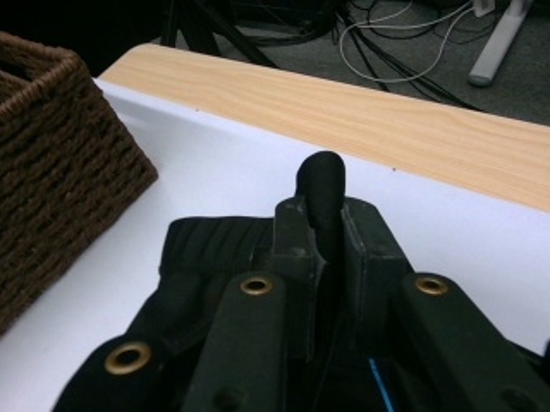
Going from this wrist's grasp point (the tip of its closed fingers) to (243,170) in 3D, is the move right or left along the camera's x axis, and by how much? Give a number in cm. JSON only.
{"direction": "left", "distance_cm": 4.0}

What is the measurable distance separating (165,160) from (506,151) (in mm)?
282

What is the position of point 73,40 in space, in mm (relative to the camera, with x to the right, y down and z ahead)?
(-628, -517, 1184)

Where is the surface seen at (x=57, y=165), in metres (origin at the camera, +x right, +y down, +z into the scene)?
(-0.143, -0.027, 0.251)

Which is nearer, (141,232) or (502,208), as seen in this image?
(502,208)

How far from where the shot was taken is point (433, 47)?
1.29 metres

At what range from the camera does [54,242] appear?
0.27 metres

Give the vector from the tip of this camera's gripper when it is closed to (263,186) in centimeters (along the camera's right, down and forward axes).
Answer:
(-2.2, -2.2, 18.2)

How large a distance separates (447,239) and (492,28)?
1.39 m

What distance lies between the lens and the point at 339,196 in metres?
0.11

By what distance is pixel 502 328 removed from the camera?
7.75 inches

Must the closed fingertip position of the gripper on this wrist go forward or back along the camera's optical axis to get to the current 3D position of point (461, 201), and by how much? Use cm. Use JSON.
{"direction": "forward", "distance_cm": 13.2}

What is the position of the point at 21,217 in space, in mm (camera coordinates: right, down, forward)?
(-161, 7, 244)

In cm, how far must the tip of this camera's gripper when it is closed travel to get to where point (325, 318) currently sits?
3.0

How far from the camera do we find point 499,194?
26.3cm

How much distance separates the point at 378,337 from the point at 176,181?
0.877 ft

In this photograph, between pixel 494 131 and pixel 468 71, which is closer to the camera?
pixel 494 131

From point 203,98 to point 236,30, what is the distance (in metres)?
1.08

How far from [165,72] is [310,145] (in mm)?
244

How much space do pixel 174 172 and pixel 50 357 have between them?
0.16m

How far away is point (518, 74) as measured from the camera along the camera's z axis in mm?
1128

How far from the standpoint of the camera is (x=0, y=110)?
0.21m

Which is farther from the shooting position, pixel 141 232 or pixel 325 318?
pixel 141 232

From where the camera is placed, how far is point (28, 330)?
10.60 inches

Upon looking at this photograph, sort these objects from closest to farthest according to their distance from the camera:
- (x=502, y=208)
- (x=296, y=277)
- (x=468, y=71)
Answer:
(x=296, y=277) < (x=502, y=208) < (x=468, y=71)

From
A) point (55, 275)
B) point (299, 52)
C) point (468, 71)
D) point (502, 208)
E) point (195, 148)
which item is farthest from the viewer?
point (299, 52)

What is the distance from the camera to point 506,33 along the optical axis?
119.7 centimetres
